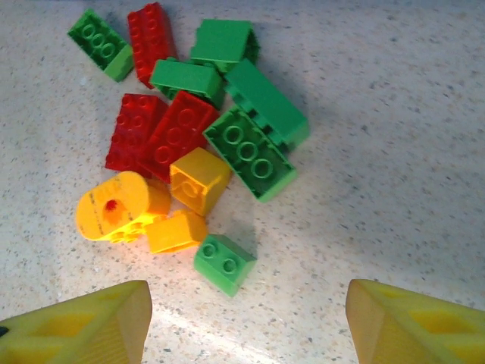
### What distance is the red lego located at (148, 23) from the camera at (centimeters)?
It's about 24.1 centimeters away.

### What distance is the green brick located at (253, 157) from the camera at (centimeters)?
It's about 19.8 centimeters away.

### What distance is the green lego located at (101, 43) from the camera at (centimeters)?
It's about 25.1 centimeters away.

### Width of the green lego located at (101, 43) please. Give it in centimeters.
Around 3.1 centimeters, I'd say.

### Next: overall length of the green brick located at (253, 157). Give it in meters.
Around 0.068 meters, longest side.

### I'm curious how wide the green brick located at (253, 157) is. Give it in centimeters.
Something like 3.1 centimeters.

